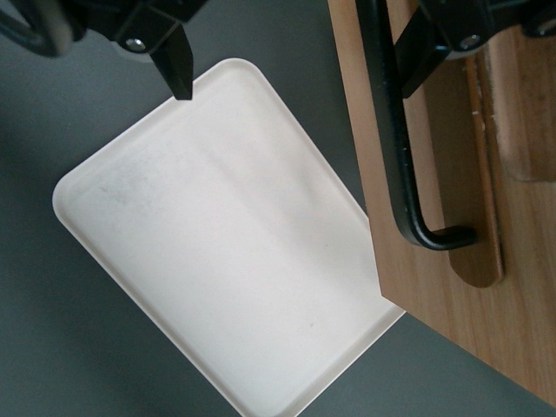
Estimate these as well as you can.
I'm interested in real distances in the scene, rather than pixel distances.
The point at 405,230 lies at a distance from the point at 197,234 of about 28.0 cm.
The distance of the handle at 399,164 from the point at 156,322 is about 33.0 cm.
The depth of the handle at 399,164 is 13.3 cm.
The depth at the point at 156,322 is 36.9 cm.
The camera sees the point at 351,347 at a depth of 42.9 cm.
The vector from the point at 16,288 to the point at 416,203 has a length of 39.8 cm.
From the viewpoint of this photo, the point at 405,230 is 14.5 cm away.
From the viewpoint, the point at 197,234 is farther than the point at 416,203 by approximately 24.9 cm.
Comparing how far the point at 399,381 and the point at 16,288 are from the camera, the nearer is the point at 16,288.
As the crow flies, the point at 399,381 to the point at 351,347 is 8.8 cm.
